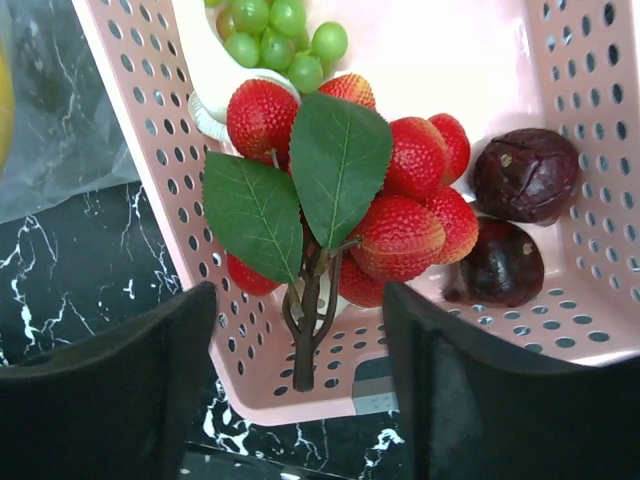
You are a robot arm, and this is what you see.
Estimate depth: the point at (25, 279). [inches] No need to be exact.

About 12 in.

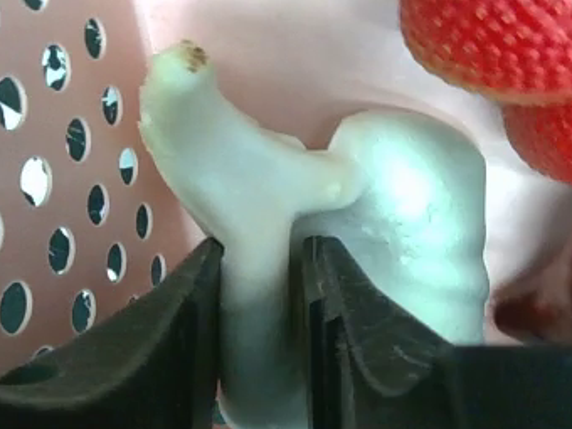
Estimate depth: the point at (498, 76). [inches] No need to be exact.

About 4 in.

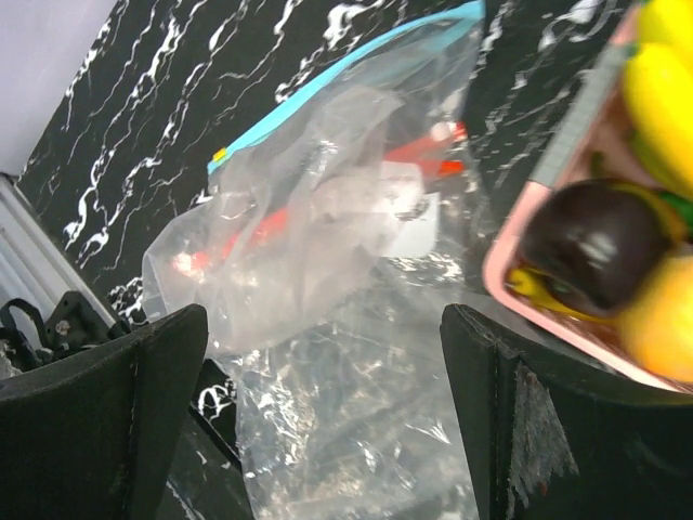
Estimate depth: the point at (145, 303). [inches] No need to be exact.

About 16 in.

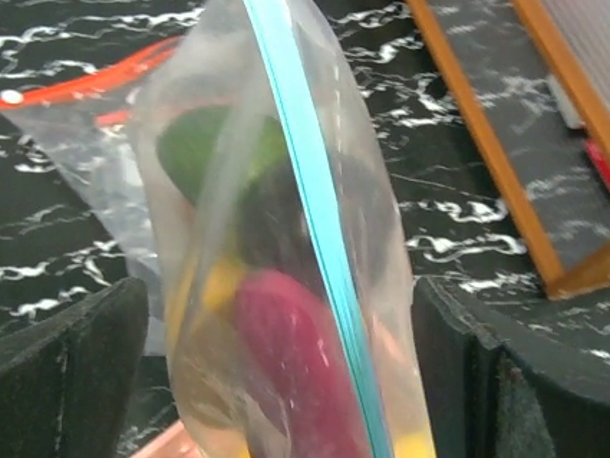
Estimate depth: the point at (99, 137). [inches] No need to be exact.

About 22 in.

